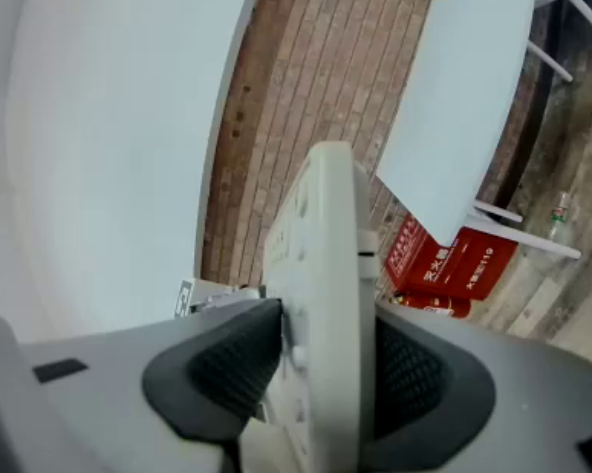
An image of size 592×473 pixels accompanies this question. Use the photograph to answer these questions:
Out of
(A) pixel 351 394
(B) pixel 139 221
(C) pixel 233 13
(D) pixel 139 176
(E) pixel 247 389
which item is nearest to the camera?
(A) pixel 351 394

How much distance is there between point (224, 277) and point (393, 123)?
45.91 inches

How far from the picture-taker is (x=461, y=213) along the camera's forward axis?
1.159ft

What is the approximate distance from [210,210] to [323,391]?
3.688 feet

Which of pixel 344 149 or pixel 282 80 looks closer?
pixel 344 149

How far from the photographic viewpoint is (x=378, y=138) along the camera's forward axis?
846 millimetres

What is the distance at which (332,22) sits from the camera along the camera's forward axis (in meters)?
0.640

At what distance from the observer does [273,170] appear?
38.23 inches

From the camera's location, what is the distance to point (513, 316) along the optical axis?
78.1 cm

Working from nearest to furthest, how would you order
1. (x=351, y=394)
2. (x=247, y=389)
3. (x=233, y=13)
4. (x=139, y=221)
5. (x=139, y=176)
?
(x=351, y=394), (x=247, y=389), (x=233, y=13), (x=139, y=176), (x=139, y=221)

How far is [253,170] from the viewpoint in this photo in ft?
3.217

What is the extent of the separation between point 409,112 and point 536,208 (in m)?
0.772

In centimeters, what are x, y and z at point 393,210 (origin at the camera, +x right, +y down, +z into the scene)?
(44.8, -11.1, 99.2)

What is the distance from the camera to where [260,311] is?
108 millimetres

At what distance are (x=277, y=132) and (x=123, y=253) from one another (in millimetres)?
1017

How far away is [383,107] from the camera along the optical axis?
2.566 feet

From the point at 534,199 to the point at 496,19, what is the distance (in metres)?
0.891

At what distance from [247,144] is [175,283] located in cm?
80.0

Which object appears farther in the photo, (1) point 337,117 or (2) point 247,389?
(1) point 337,117

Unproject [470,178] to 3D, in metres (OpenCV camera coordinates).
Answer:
(0.311, -0.094, 0.333)

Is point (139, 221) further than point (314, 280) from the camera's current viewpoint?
Yes

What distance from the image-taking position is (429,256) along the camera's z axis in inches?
34.39

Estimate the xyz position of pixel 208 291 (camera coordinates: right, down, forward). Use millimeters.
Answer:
(-104, 67, 274)
